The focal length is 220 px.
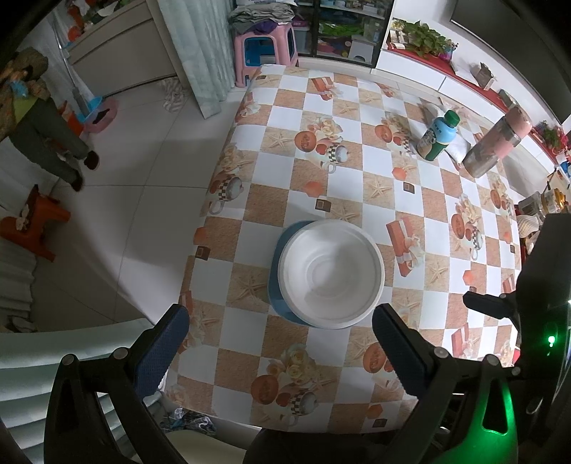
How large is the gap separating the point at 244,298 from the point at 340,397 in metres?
0.217

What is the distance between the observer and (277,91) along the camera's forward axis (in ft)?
1.331

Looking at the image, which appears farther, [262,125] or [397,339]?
[262,125]

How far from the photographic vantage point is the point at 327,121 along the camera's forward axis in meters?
0.387

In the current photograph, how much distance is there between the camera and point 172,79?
1227 mm

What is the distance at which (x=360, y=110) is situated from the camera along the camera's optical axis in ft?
1.303

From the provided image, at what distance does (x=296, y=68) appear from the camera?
0.433m

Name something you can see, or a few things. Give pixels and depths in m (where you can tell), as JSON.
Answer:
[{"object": "orange plastic stool", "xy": [32, 221]}, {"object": "pale pleated curtain", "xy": [200, 46]}, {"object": "pale tiled floor", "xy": [136, 186], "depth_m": 0.992}, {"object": "glossy checked orange-and-white oilcloth", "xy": [321, 186], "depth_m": 0.352}, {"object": "pink plastic stool", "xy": [266, 50]}, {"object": "white bowl", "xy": [332, 273], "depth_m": 0.294}]

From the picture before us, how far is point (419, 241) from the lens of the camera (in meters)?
0.324

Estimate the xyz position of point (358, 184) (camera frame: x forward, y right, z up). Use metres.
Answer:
(0.351, 0.136, 0.101)

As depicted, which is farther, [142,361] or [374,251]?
[374,251]

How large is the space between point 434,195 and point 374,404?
0.395 meters

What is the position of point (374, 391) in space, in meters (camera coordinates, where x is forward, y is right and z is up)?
(0.268, 0.150, -0.236)

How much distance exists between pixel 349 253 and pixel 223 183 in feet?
0.751

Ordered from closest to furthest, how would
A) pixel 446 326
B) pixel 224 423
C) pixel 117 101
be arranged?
pixel 446 326
pixel 224 423
pixel 117 101

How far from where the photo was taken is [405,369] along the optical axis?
0.070 meters

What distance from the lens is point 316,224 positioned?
26.6 cm

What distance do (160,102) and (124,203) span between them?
819mm
